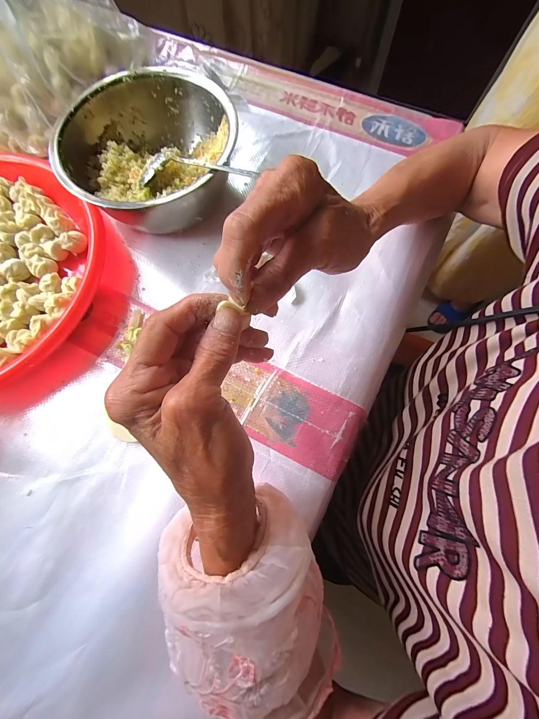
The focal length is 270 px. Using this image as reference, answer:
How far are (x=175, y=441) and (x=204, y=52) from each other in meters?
0.595

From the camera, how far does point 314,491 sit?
0.247 metres

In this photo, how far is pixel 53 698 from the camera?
0.210 m

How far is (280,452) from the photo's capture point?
0.257 m

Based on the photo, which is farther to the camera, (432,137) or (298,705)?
(432,137)

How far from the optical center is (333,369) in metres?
0.276

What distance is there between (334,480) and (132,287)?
298mm

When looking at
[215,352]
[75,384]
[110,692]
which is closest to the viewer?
[215,352]

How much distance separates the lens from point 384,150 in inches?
13.98

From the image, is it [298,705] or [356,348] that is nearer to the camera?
[298,705]

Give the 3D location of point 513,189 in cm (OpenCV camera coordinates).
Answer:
(19.5, -13.7, 21.9)

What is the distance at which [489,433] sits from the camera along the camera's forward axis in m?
0.170

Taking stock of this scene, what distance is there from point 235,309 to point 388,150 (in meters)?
0.361

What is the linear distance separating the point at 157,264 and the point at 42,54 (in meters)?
0.296

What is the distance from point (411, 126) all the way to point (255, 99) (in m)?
0.218

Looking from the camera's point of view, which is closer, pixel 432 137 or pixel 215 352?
pixel 215 352

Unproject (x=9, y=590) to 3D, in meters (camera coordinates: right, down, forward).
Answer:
(-0.223, 0.199, 0.235)

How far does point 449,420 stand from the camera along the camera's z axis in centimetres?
21.0

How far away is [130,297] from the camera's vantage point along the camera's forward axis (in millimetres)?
310

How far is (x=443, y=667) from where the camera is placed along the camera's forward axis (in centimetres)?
15.9

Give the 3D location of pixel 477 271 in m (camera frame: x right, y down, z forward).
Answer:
(0.689, -0.292, 0.906)

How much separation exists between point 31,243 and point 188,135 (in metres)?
0.231

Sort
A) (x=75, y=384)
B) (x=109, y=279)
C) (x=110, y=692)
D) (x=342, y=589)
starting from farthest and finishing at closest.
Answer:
(x=342, y=589) → (x=109, y=279) → (x=75, y=384) → (x=110, y=692)
